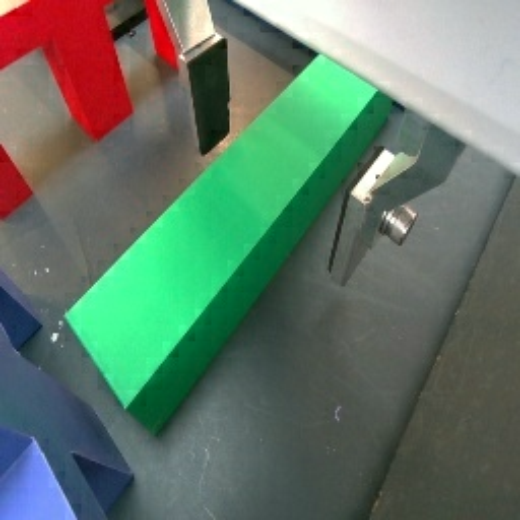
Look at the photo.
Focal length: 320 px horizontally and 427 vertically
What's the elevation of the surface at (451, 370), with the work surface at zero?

15 millimetres

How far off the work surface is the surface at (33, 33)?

56 millimetres

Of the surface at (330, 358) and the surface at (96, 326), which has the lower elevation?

The surface at (330, 358)

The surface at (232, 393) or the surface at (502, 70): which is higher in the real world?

The surface at (502, 70)

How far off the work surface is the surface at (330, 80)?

37 millimetres

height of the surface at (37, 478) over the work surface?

67 millimetres

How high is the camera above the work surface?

140 millimetres

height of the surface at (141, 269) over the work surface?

36 millimetres

